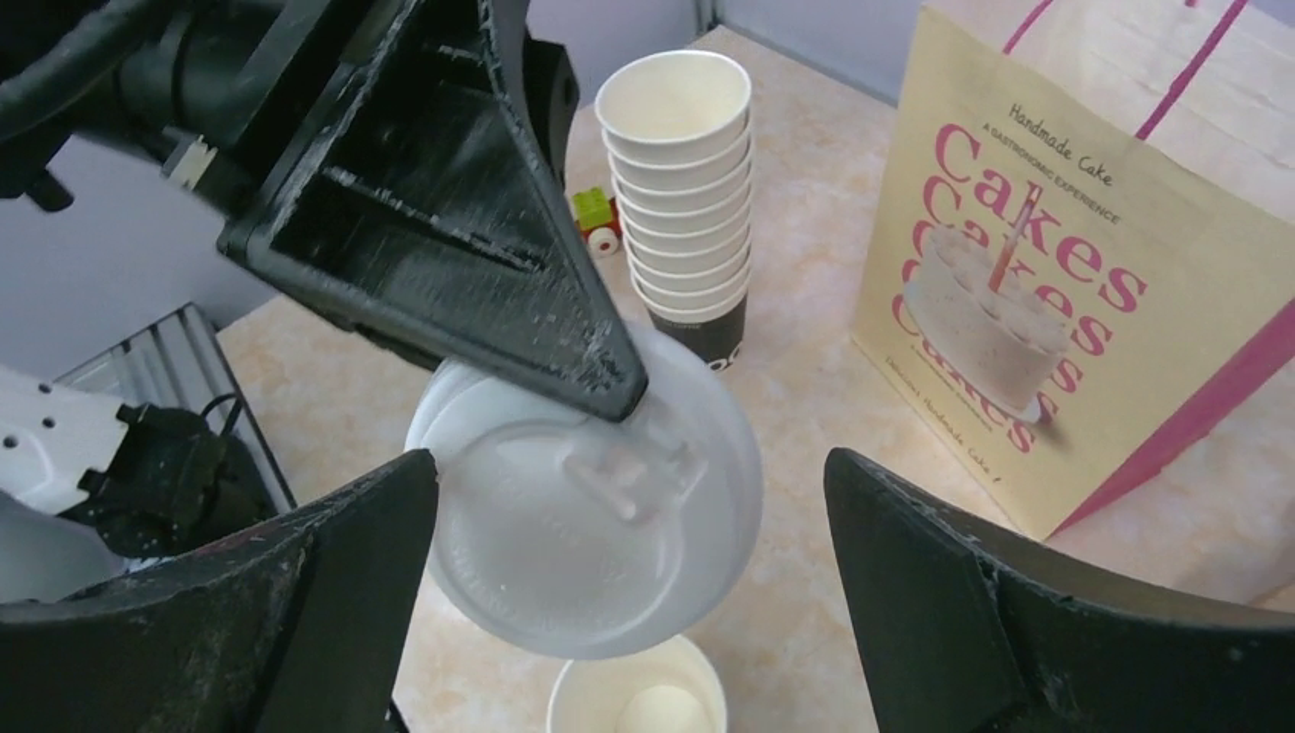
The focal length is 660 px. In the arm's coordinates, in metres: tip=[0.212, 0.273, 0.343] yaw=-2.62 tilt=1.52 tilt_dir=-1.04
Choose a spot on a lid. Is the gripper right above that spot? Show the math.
Lid: at (600, 512)
Where the gripper would land: (630, 462)
Error right in the picture ≈ -0.007 m
Error up in the picture ≈ -0.009 m
Picture right, in the arm's axes = (cos(yaw), sin(yaw)) = (cos(-2.62), sin(-2.62)) = (-0.867, -0.498)
Picture up, in the arm's axes = (-sin(yaw), cos(yaw)) = (0.498, -0.867)
Move = error right × picture right + error up × picture up = -0.007 × (-0.867, -0.498) + (-0.009) × (0.498, -0.867) = (0.002, 0.011) m
Target = tip + move = (0.212, 0.273) + (0.002, 0.011) = (0.214, 0.284) m
Length of the move = √(0.002² + 0.011²) = 0.011 m
Lined up (within 0.02 m)? 0.011 < 0.02, so yes
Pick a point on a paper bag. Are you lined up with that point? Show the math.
Paper bag: at (1098, 110)
Where the gripper would land: (630, 462)
Error right in the picture ≈ 0.187 m
Error up in the picture ≈ 0.175 m
Picture right, in the arm's axes = (cos(yaw), sin(yaw)) = (cos(-2.62), sin(-2.62)) = (-0.867, -0.498)
Picture up, in the arm's axes = (-sin(yaw), cos(yaw)) = (0.498, -0.867)
Move = error right × picture right + error up × picture up = 0.187 × (-0.867, -0.498) + 0.175 × (0.498, -0.867) = (-0.075, -0.245) m
Target = tip + move = (0.212, 0.273) + (-0.075, -0.245) = (0.137, 0.028) m
Length of the move = √((-0.075)² + (-0.245)²) = 0.256 m
Lined up (within 0.02 m)? 0.256 ≥ 0.02, so no
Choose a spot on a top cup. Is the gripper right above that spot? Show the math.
Top cup: at (672, 106)
Where the gripper would land: (630, 462)
Error right in the picture ≈ 0.008 m
Error up in the picture ≈ 0.287 m
Picture right, in the arm's axes = (cos(yaw), sin(yaw)) = (cos(-2.62), sin(-2.62)) = (-0.867, -0.498)
Picture up, in the arm's axes = (-sin(yaw), cos(yaw)) = (0.498, -0.867)
Move = error right × picture right + error up × picture up = 0.008 × (-0.867, -0.498) + 0.287 × (0.498, -0.867) = (0.136, -0.253) m
Target = tip + move = (0.212, 0.273) + (0.136, -0.253) = (0.348, 0.020) m
Length of the move = √(0.136² + (-0.253)²) = 0.287 m
Lined up (within 0.02 m)? 0.287 ≥ 0.02, so no
